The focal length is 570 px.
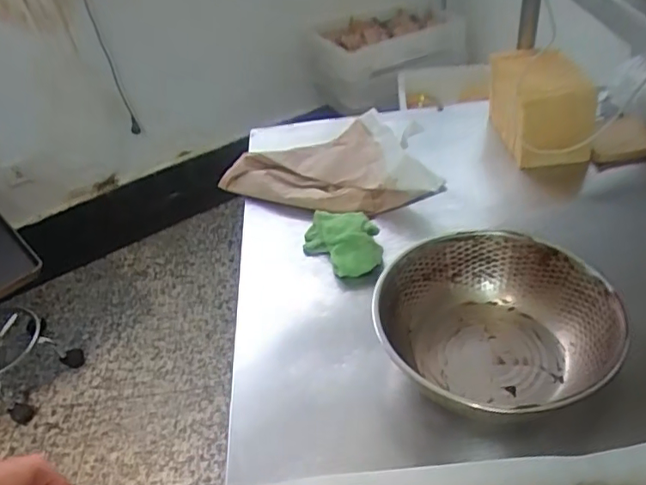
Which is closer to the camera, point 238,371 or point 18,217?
point 238,371

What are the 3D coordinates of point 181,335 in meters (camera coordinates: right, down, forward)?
(-0.473, 0.313, 1.907)

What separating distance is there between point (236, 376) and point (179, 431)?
1.023 meters

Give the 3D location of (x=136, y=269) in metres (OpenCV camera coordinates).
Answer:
(-0.733, 0.106, 2.236)

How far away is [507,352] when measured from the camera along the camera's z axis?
648mm

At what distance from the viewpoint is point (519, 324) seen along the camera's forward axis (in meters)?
0.694

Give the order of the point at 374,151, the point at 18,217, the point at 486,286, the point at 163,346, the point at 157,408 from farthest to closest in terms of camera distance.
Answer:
the point at 18,217 > the point at 163,346 > the point at 157,408 > the point at 374,151 > the point at 486,286

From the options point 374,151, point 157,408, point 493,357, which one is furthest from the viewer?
point 157,408

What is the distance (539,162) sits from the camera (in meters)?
0.907

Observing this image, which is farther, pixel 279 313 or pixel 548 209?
pixel 548 209

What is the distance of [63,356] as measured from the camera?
1.877 m

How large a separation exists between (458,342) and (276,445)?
0.242m

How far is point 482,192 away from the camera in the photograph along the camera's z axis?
93.5 cm

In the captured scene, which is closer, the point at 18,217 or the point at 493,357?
the point at 493,357

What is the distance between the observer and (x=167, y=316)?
6.481 ft

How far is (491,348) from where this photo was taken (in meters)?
0.655

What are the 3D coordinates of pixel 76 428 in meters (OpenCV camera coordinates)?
(-0.708, 0.535, 1.641)

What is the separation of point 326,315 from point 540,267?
27.5cm

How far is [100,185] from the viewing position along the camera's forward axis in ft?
8.032

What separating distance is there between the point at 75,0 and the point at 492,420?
81.59 inches

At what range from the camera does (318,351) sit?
69.2cm

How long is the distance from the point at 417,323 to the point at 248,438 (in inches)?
9.45

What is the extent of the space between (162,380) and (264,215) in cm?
100.3
